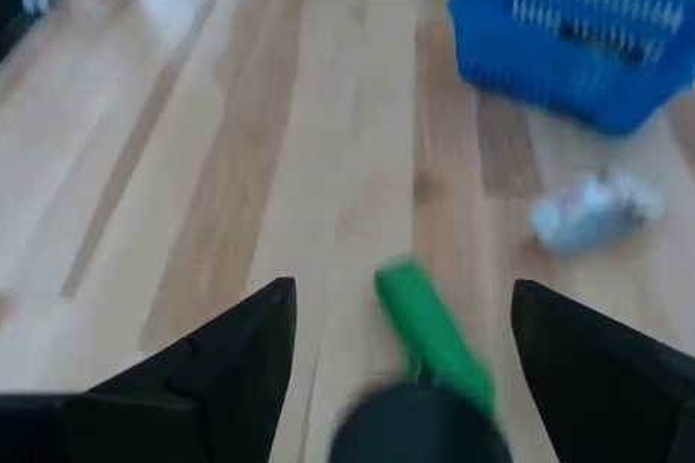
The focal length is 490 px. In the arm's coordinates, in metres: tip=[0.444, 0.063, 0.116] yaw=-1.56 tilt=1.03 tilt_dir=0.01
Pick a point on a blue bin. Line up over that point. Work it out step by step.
Blue bin: at (591, 30)
Going straight down, the gripper lands at: (387, 443)
Gap right in the picture ≈ 0.168 m
Gap up in the picture ≈ 0.290 m
Picture right, in the arm's axes = (cos(yaw), sin(yaw)) = (cos(-1.56), sin(-1.56)) = (0.011, -1.000)
Picture up, in the arm's axes = (-sin(yaw), cos(yaw)) = (1.000, 0.011)
Move = gap right · picture right + gap up · picture up = 0.168 · (0.011, -1.000) + 0.290 · (1.000, 0.011) = (0.292, -0.165) m
Goal = tip + move = (0.444, 0.063) + (0.292, -0.165) = (0.736, -0.102) m
Length of the move = √(0.292² + (-0.165)²) = 0.335 m
Lined up to begin with (within 0.02 m)? 0.335 ≥ 0.02, so no
